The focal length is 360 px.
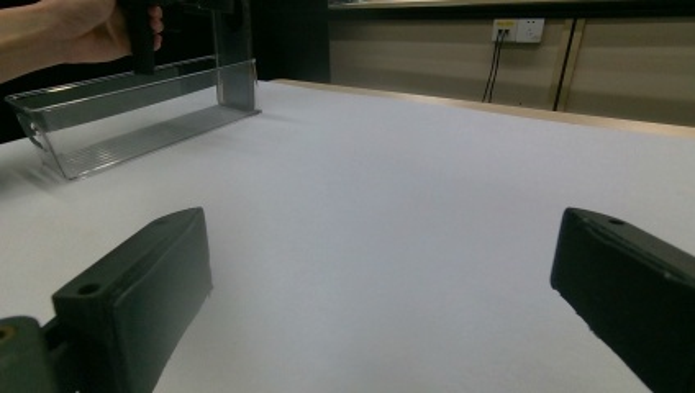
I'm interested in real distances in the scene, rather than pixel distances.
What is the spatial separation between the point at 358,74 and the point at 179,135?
1498 millimetres

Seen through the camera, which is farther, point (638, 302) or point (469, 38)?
point (469, 38)

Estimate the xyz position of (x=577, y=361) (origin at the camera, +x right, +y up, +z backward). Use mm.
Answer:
(103, -73, -157)

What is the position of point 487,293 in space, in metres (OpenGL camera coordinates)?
(0.077, -0.052, -0.193)

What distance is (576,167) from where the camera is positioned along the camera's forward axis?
304 mm

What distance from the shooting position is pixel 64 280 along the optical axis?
226mm

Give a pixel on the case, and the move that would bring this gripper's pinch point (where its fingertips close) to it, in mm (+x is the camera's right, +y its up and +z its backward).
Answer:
(233, 66), offset (-151, 175, -336)

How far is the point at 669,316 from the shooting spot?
6.3cm

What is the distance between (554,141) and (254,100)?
0.369 metres

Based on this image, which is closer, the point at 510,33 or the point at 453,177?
the point at 453,177

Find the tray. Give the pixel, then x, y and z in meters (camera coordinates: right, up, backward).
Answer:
[123, 115], at (-0.228, 0.085, -0.363)

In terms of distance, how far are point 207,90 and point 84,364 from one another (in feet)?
1.397

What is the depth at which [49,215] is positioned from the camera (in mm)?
298

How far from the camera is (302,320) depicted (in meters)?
0.187

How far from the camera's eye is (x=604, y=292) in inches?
3.03

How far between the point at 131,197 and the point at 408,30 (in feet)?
4.959

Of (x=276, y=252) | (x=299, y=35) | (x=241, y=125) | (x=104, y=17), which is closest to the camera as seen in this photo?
(x=276, y=252)

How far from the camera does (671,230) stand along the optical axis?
22.4 centimetres

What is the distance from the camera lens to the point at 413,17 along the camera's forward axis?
3.832ft
